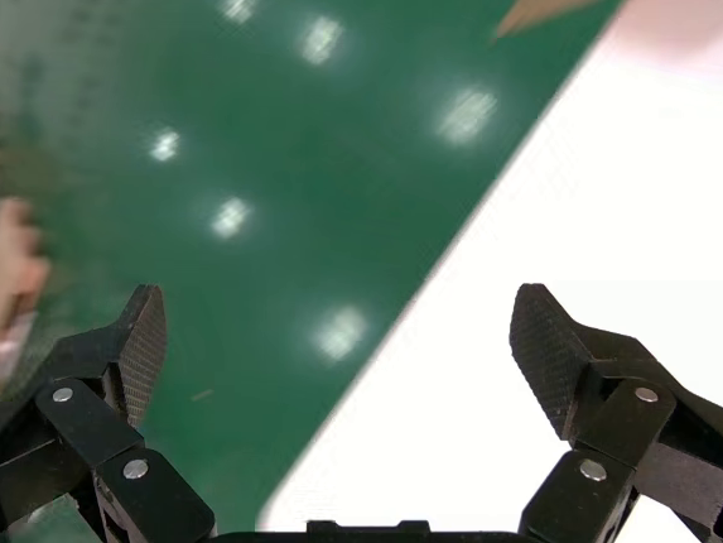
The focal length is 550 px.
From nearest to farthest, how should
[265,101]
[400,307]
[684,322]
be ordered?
[684,322]
[400,307]
[265,101]

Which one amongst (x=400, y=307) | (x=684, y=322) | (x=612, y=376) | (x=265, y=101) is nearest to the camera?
(x=612, y=376)

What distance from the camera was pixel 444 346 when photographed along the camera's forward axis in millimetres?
321

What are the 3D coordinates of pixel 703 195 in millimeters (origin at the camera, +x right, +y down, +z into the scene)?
(146, -33, 250)

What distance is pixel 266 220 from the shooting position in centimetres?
45.3

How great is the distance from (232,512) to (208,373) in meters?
0.118

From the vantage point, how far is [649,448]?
0.095 m

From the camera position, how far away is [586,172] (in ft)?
0.930

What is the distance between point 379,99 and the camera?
38.4 cm

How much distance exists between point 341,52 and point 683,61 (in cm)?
23.3

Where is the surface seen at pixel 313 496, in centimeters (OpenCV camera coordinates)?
(-3.3, 15.2, 36.9)

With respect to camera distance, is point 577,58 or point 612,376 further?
point 577,58

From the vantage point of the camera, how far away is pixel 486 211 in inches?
12.44

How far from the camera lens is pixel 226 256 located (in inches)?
19.18

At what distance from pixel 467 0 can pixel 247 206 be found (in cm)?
23.7

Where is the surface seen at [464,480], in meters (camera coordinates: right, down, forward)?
(0.055, 0.112, 0.303)

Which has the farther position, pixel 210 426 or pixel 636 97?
pixel 210 426

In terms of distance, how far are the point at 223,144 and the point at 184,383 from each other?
229 mm

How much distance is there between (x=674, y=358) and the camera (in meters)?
0.248

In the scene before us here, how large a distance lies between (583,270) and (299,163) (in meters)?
0.238

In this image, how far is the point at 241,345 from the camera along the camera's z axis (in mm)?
452

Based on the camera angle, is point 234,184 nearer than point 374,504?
No

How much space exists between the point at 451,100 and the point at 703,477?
280 mm
